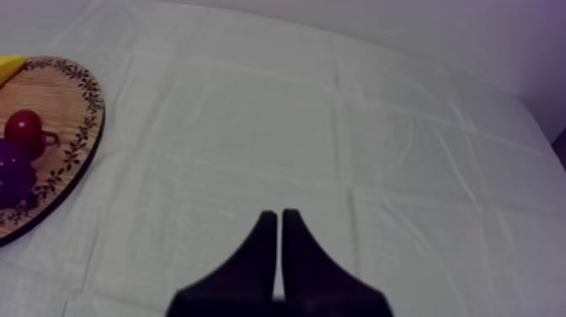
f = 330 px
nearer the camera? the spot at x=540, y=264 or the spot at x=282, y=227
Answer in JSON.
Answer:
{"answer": "spot at x=282, y=227"}
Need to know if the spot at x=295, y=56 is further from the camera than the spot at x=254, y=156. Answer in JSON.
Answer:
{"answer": true}
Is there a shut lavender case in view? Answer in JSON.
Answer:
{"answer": false}
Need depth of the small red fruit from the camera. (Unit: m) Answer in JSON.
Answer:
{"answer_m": 0.255}
